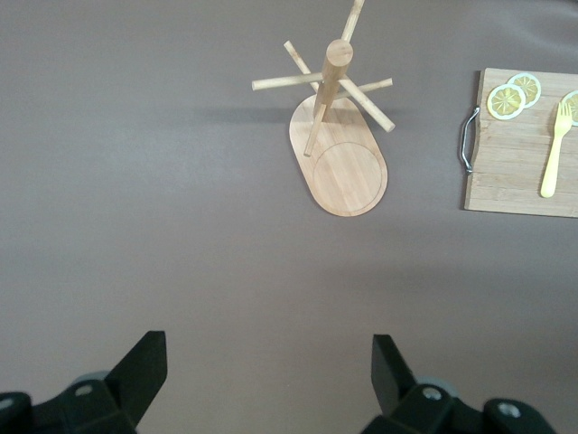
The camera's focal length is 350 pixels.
Is the upright mug stand at (339, 149) more distant from the camera than 39 cm?
=> Yes.
Tell me the distance between the camera and pixel (527, 83). (in cm)
=> About 57.9 cm.
Estimate the true distance between pixel (329, 406) and pixel (527, 83). (in cm)
=> About 66.8 cm.
How far away from the viewer does pixel (102, 183) sit? (in cm)
=> About 62.1 cm.
